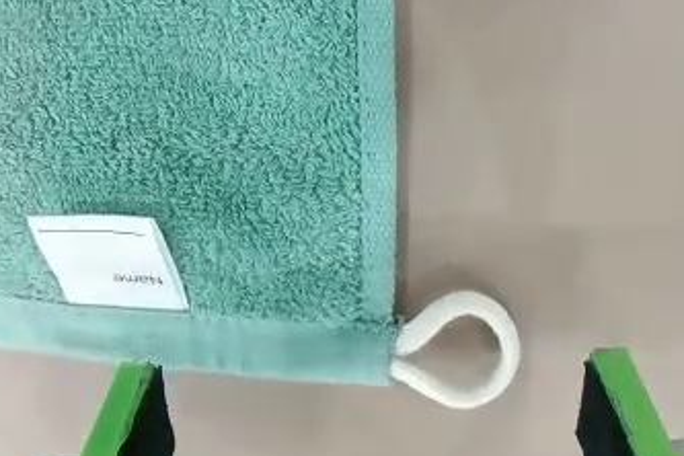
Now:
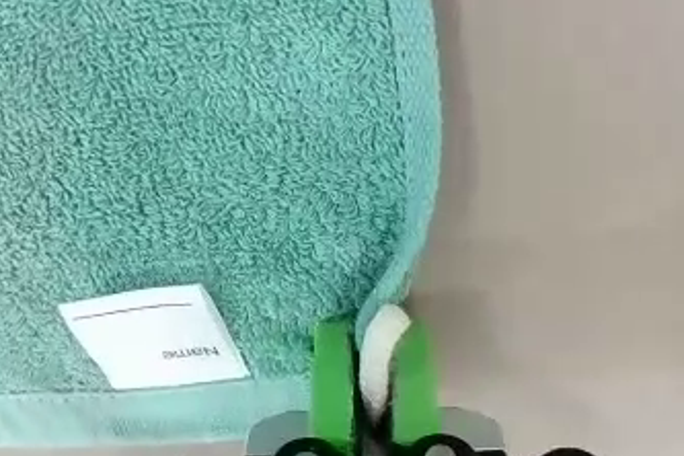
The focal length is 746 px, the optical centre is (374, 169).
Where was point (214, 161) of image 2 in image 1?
[184, 112]
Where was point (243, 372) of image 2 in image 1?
[182, 305]
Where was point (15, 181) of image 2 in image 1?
[7, 102]
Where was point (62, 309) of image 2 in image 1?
[30, 221]
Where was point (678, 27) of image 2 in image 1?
[621, 59]
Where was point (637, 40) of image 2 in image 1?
[579, 64]
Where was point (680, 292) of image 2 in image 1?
[592, 304]
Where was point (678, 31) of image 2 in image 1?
[620, 63]
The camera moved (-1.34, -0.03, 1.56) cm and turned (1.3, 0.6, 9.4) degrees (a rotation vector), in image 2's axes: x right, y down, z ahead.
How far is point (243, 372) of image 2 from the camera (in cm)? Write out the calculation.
Same point in image 1: (182, 305)
Lens distortion: too large to triangulate
Estimated depth ≈ 15.9 cm
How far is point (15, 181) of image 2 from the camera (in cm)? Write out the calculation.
Same point in image 1: (7, 102)
Lens distortion: too large to triangulate
Estimated depth ≈ 14.2 cm
